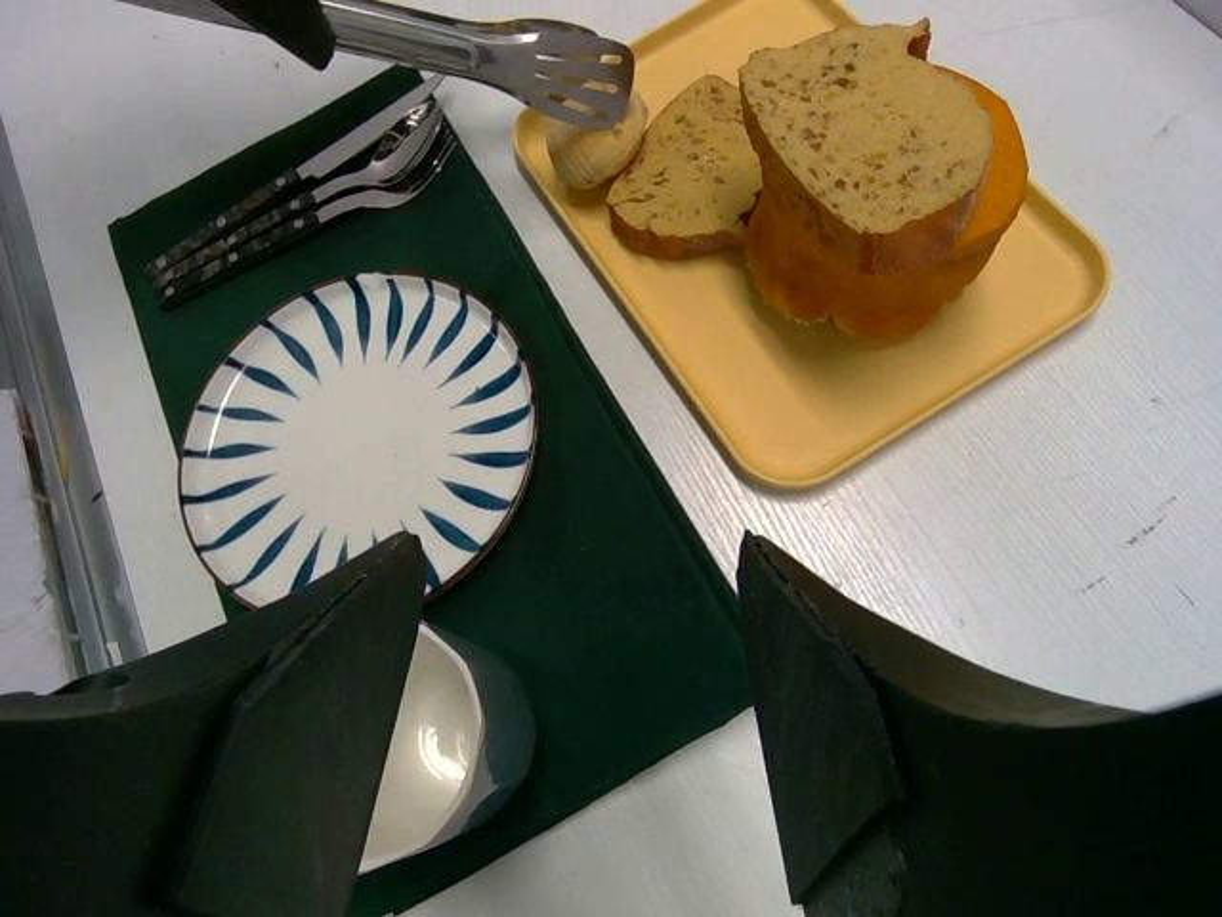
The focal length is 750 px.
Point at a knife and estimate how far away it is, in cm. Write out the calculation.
Pixel: (363, 134)
Edge pixels: (149, 274), (435, 89)
Apparent span = sqrt((435 - 149)^2 + (274 - 89)^2) = 341 px
Real span ≈ 22.0 cm
Depth = focal length * real span / apparent span = 750 * 22.0 / 341 = 48.4 cm
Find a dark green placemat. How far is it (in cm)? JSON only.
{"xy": [600, 597], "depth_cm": 35.9}
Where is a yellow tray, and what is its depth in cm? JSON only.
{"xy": [799, 402], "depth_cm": 39.1}
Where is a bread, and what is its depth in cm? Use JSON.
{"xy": [690, 186], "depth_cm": 41.9}
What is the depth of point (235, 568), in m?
0.391
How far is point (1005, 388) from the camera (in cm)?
37.8
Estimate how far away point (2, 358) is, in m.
0.488
